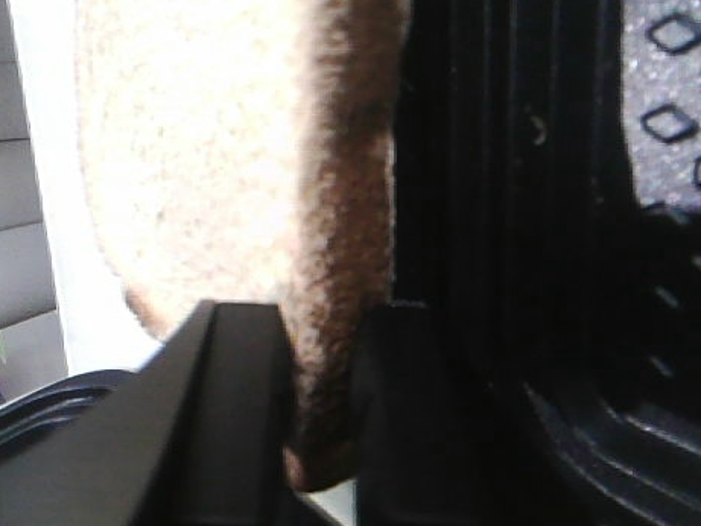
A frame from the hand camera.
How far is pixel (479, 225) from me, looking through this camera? 5.4 in
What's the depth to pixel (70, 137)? 18.3 in
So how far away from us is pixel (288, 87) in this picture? 4.1 in
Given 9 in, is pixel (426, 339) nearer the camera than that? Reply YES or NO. YES
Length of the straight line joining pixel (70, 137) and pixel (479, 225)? 15.4 in
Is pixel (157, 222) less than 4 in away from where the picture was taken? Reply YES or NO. NO
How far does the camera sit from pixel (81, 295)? 20.2 in
